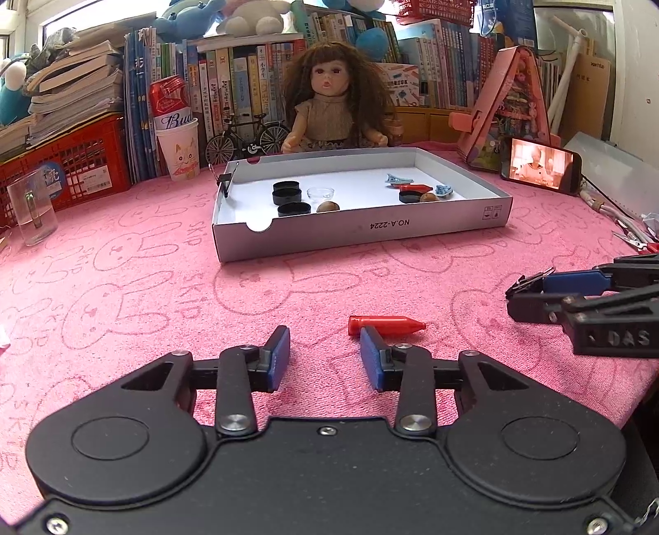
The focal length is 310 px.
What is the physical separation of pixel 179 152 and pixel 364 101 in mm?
323

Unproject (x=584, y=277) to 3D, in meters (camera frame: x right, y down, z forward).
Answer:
(0.183, 0.013, 0.162)

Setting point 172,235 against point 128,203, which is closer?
point 172,235

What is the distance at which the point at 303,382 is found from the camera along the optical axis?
6.03 inches

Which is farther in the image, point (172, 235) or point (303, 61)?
point (303, 61)

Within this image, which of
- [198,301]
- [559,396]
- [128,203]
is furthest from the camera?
[128,203]

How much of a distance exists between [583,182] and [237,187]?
1.969 ft

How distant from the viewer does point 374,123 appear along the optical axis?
500mm

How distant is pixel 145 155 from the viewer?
487 millimetres

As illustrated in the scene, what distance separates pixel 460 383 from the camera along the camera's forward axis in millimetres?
92

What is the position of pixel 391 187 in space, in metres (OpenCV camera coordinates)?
(0.086, -0.098, 0.403)

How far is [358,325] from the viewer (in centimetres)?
17.5

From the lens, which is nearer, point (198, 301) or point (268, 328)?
point (268, 328)

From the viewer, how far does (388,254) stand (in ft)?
0.85

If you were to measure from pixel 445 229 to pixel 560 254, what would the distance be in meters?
0.13

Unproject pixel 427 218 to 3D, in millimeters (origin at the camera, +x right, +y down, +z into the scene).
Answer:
(91, -37, 271)

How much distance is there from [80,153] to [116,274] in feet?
1.25

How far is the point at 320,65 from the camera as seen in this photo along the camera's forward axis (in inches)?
17.26

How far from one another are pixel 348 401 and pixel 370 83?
1.595 ft

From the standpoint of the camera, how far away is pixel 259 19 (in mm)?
473

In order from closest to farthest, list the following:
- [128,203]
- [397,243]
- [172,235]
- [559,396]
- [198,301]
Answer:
[559,396]
[198,301]
[397,243]
[172,235]
[128,203]

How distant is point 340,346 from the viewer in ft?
0.57

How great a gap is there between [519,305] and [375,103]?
1.417 feet
